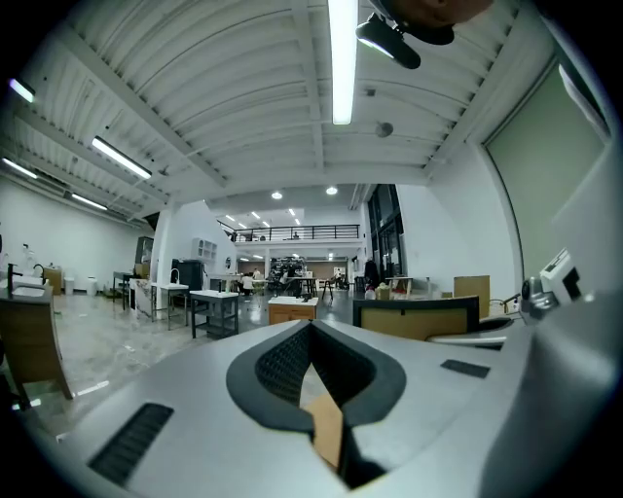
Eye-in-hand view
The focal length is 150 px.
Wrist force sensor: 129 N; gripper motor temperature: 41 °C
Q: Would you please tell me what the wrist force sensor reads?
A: The wrist force sensor reads 129 N.
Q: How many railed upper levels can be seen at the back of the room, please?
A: There is one railed upper level at the back of the room.
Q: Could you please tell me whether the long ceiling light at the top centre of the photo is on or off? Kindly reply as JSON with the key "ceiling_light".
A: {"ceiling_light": "on"}
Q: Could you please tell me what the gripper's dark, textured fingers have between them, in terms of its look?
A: Between the gripper's dark fingers there is a tan, flat-looking surface in view.
Q: I'd like the distance from the camera to the point at column 261, row 143.
A: around 5.9 feet
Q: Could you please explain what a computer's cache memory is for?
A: Cache memory keeps frequently used data close to the processor so that it can be reached more quickly.
